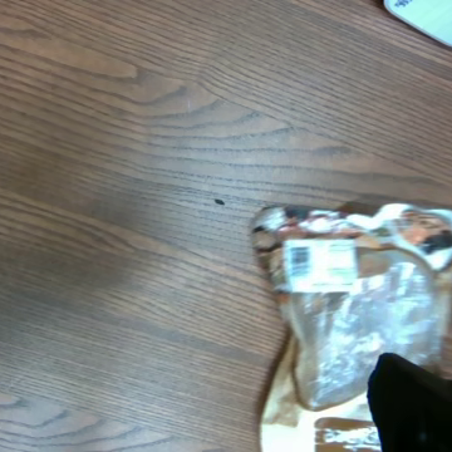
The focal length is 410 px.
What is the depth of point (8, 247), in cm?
32.2
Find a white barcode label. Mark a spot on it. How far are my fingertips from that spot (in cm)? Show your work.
Where the fingertips would meet: pixel (170, 371), depth: about 9.5 cm
White barcode label: pixel (318, 259), depth: about 35.0 cm
Ahead = object depth - fingertip depth = 35.0 - 9.5 = 25.5 cm
Right of the fingertips: about 12.5 cm
Down from the fingertips: about -0.6 cm
Distance = sqrt(ahead^2 + right^2 + down^2) = sqrt(25.5^2 + 12.5^2 + (-0.6)^2) = 28.4 cm
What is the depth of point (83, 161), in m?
0.320
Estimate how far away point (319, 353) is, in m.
0.362
